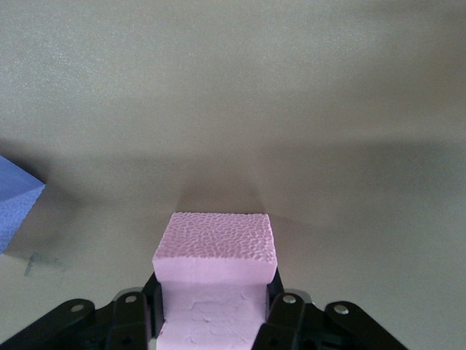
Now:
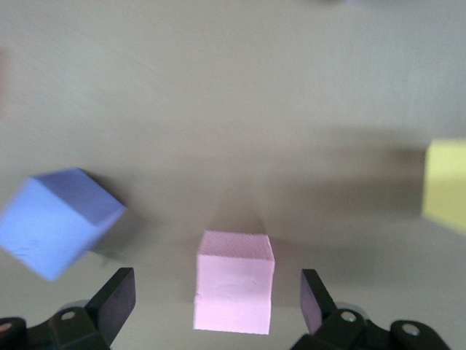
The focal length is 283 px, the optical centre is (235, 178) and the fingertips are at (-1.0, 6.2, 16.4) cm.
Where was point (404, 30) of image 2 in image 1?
out of view
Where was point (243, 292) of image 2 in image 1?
[228, 312]
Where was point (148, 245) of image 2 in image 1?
[88, 238]
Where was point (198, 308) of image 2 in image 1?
[163, 341]
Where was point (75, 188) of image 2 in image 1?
out of view
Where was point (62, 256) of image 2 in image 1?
out of view
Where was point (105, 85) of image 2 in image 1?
out of view
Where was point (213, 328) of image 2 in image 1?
out of view
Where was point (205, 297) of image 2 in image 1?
[174, 324]
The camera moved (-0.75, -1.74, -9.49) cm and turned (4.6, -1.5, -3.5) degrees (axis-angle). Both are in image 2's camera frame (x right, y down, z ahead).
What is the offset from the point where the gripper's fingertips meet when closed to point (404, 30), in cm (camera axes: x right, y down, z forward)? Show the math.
In image 1: out of view, so can't triangulate
Depth by eye ≈ 23.6 cm
Right of the camera ≈ 14.3 cm
Down from the camera ≈ -12.4 cm
Offset = (right, down, depth) - fingertips = (14.3, -12.4, 23.6) - (-1.0, 6.2, 16.4) = (15.3, -18.6, 7.2) cm
Between the fingers? no
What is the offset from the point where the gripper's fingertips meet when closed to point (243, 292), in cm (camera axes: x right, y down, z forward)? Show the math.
In image 1: (228, 312)
Lens distortion: small
Without the rotation = (228, 312) rotated by (-4.6, 1.5, 3.5) degrees = (226, 340)
Parallax in y = 340 - 292 = 48 px
Pixels from centre = 340 - 178 = 162 px
Depth = (focal length × move down - pixels from centre × move ahead) / parallax = (283 × (-1.74) - 162 × (-9.49)) / 48 = (-492.42 - (-1537.38)) / 48 = 1044.96 / 48 = 21.8 cm
Right of the camera = (x - centre x) × depth / focal length = (243 - 235) × 21.8 / 283 = 0.6 cm
Down from the camera = (y - centre y) × depth / focal length = (292 - 178) × 21.8 / 283 = 8.8 cm
Offset = (right, down, depth) - fingertips = (0.6, 8.8, 21.8) - (-1.0, 6.2, 16.4) = (1.6, 2.6, 5.4) cm
Between the fingers? no
